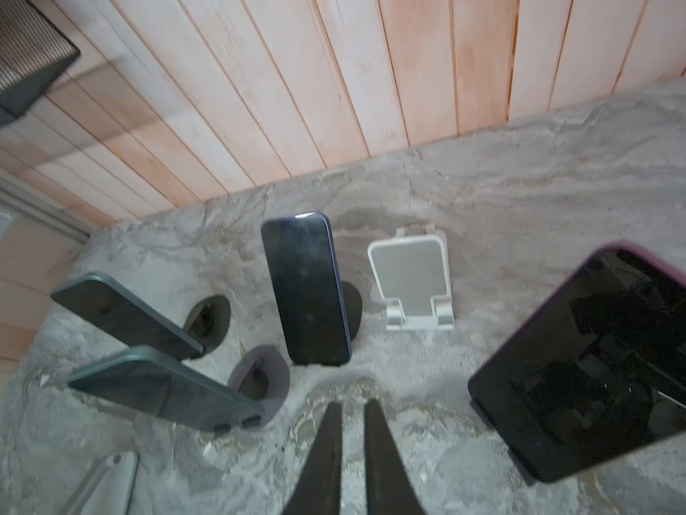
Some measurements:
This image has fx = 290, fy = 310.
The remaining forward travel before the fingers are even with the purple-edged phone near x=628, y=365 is 3.6 cm.
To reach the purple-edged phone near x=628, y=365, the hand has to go right.
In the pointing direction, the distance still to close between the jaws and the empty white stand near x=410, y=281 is 16.5 cm.
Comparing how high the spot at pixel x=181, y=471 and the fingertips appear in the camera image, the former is lower.
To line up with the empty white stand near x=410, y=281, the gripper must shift right.
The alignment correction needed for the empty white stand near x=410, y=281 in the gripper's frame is 5.7 cm to the right and 5.6 cm down.
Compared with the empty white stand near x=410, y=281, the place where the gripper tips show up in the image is lower.
